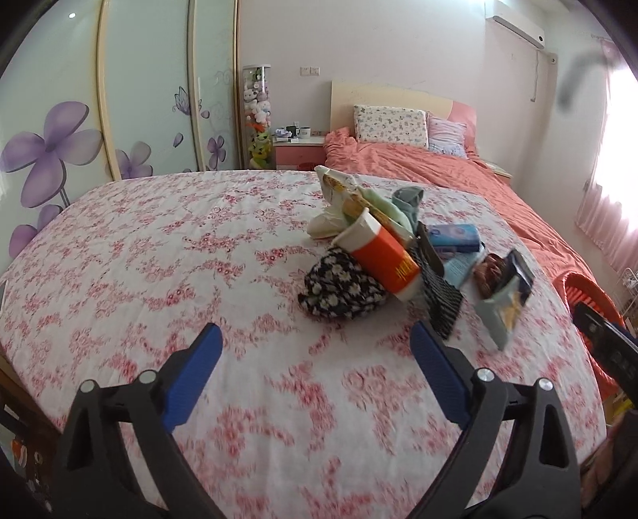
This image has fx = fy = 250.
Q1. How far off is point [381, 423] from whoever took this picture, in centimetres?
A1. 14

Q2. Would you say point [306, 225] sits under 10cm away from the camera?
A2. Nope

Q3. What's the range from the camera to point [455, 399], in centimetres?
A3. 7

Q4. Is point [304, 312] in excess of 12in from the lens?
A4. Nope

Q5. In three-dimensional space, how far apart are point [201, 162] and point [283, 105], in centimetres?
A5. 101

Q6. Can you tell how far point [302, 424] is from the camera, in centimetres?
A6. 14

